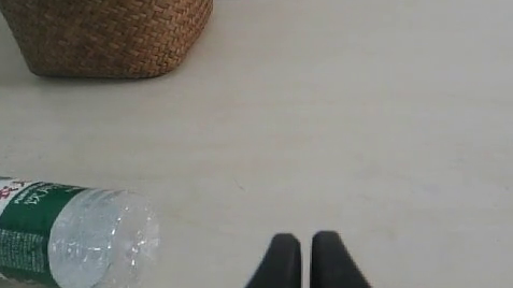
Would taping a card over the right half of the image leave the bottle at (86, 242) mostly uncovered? Yes.
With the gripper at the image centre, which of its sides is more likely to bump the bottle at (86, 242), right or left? Left.
